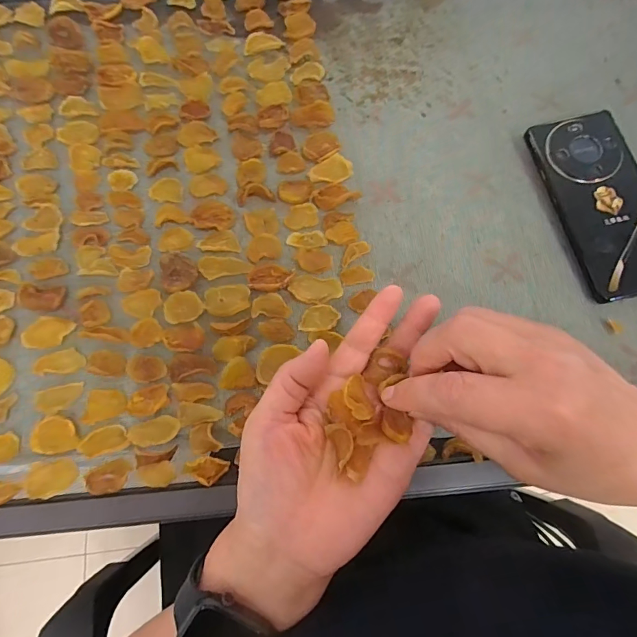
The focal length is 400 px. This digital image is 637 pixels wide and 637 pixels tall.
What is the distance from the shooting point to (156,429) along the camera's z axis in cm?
28.5

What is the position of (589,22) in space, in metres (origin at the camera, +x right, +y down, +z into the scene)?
(0.279, -0.305, 0.416)

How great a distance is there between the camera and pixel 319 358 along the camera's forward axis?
23.1 centimetres

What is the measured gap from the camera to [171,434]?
11.25 inches

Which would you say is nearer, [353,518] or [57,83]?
[353,518]

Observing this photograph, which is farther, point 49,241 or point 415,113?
point 415,113

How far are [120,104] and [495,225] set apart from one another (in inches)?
13.87

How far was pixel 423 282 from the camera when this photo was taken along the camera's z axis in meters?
0.33

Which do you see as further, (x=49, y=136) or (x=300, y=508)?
(x=49, y=136)

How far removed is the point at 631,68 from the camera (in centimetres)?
39.9

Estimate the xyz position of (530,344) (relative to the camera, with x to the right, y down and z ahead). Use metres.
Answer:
(0.094, 0.011, 0.179)

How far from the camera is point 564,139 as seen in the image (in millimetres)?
344

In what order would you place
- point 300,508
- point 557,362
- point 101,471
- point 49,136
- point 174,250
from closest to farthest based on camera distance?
1. point 557,362
2. point 300,508
3. point 101,471
4. point 174,250
5. point 49,136

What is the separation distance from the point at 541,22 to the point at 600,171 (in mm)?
197

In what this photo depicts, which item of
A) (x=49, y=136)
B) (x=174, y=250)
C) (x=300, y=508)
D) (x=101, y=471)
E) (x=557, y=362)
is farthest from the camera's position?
(x=49, y=136)

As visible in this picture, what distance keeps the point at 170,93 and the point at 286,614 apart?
413 mm

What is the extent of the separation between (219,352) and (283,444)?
11.4 centimetres

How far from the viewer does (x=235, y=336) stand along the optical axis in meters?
0.30

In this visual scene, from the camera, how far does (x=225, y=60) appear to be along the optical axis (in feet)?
1.23

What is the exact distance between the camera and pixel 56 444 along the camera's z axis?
28.0cm

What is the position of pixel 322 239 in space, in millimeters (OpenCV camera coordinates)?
(4, -66, 335)

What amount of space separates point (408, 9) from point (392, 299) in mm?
367

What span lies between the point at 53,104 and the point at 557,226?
1.501ft
